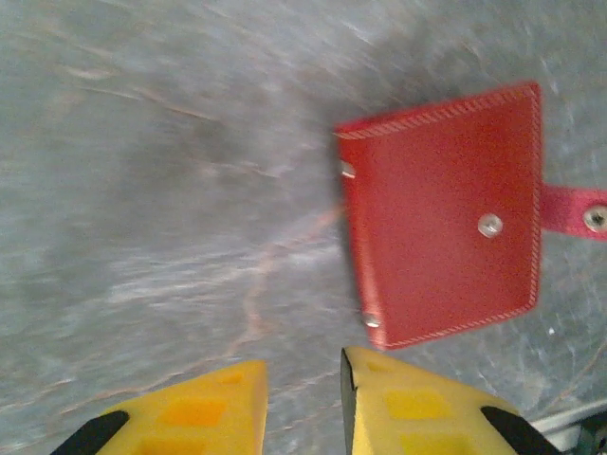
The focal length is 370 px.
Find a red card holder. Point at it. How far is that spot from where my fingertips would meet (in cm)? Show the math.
Where the fingertips would meet: pixel (303, 366), depth ≈ 9.4 cm
Red card holder: pixel (446, 208), depth ≈ 14.6 cm
Ahead = object depth - fingertip depth = 14.6 - 9.4 = 5.2 cm
Right of the fingertips ≈ 5.7 cm
Down from the fingertips ≈ -4.3 cm
Straight-line distance = sqrt(ahead^2 + right^2 + down^2) = sqrt(5.2^2 + 5.7^2 + (-4.3)^2) = 8.8 cm
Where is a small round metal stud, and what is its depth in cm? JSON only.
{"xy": [489, 223], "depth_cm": 15.2}
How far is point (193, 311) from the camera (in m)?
0.162
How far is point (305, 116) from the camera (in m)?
0.145
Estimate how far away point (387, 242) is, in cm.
15.3
